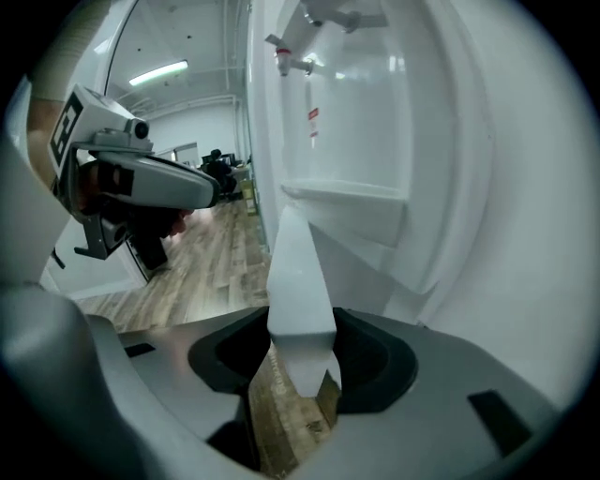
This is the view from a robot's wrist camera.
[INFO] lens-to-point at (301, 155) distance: 9.6 in.
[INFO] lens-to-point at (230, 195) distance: 129.7 in.
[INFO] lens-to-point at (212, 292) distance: 24.4 in.
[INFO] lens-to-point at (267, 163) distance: 25.9 in.
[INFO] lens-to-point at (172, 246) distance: 45.1 in.
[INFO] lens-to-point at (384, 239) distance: 3.6 in.
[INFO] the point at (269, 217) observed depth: 30.6 in.
